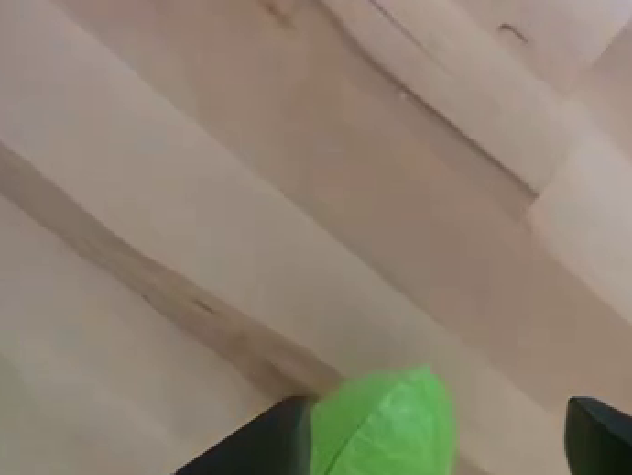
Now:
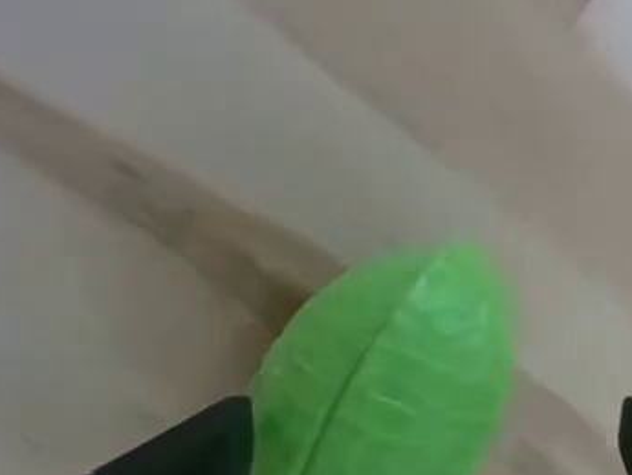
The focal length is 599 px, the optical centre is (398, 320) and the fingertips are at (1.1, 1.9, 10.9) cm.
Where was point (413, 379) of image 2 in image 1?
[376, 461]
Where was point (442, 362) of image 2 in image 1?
[396, 451]
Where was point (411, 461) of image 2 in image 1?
out of view
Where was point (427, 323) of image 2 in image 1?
[388, 425]
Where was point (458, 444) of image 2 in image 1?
out of view
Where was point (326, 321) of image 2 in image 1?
[325, 419]
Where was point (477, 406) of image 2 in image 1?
out of view
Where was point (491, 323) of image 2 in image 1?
[435, 427]
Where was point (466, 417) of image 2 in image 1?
out of view
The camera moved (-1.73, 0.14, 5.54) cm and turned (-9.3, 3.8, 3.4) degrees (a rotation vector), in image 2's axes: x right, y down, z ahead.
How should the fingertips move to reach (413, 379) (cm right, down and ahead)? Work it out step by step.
Same point in image 1: (376, 461)
Lens distortion: small
With the camera's turn undone = (376, 461) rotated by (9.3, -3.8, -3.4) degrees = (342, 364)
Disparity in x = 342 − 413 = -71 px
Pixels from centre = 342 − 398 = -56 px
Depth = (focal length × move right − pixels from centre × move ahead) ÷ disparity = (599 × (-1.73) − (-56) × 5.54) ÷ (-71) = (-1036.27 − (-310.24)) ÷ (-71) = -726.03 ÷ (-71) = 10.2 cm
Right of the camera = (x − centre x) × depth ÷ focal length = (413 − 398) × 10.2 ÷ 599 = 0.3 cm
Down from the camera = (y − centre y) × depth ÷ focal length = (379 − 320) × 10.2 ÷ 599 = 1.0 cm
From the fingertips = (right, down, depth) − fingertips = (0.3, 1.0, 10.2) − (1.1, 1.9, 10.9) = (-0.8, -0.9, -0.7) cm
Between the fingers? yes
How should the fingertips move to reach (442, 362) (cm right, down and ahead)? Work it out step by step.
Same point in image 1: (396, 451)
Lens distortion: small
With the camera's turn undone = (396, 451) rotated by (9.3, -3.8, -3.4) degrees = (361, 353)
Disparity in x = 361 − 442 = -81 px
Pixels from centre = 361 − 398 = -37 px
Depth = (focal length × move right − pixels from centre × move ahead) ÷ disparity = (599 × (-1.73) − (-37) × 5.54) ÷ (-81) = (-1036.27 − (-204.98)) ÷ (-81) = -831.29 ÷ (-81) = 10.3 cm
Right of the camera = (x − centre x) × depth ÷ focal length = (442 − 398) × 10.3 ÷ 599 = 0.8 cm
Down from the camera = (y − centre y) × depth ÷ focal length = (362 − 320) × 10.3 ÷ 599 = 0.7 cm
From the fingertips = (right, down, depth) − fingertips = (0.8, 0.7, 10.3) − (1.1, 1.9, 10.9) = (-0.3, -1.2, -0.6) cm
Between the fingers? maybe
